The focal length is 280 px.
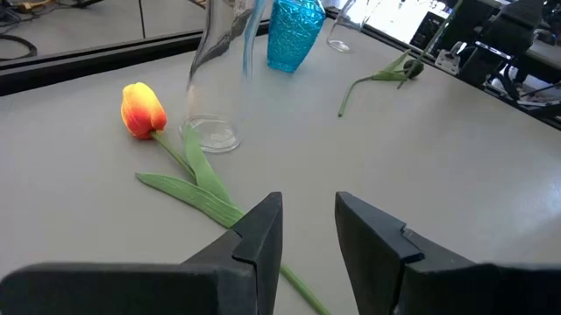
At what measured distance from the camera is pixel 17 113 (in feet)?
0.723

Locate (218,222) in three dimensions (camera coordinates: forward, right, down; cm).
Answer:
(20.1, -4.6, 4.4)

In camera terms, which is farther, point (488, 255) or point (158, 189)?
point (488, 255)

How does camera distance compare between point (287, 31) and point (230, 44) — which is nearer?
point (230, 44)

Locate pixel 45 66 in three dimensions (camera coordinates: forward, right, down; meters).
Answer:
(0.249, -0.210, -0.083)

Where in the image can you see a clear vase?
(220, 87)

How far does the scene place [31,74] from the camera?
0.242 meters

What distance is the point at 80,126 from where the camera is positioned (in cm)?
23.0

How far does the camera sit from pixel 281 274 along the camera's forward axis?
0.620ft

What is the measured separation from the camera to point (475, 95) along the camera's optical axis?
23.04 inches

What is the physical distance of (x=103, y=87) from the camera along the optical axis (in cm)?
27.2

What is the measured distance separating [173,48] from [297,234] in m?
0.290

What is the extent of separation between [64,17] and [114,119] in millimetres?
2613

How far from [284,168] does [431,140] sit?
245mm

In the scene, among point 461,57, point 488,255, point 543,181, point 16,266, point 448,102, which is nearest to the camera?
point 16,266

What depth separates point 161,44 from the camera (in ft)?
1.127

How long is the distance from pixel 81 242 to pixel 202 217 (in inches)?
2.81

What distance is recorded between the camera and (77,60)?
0.268 metres
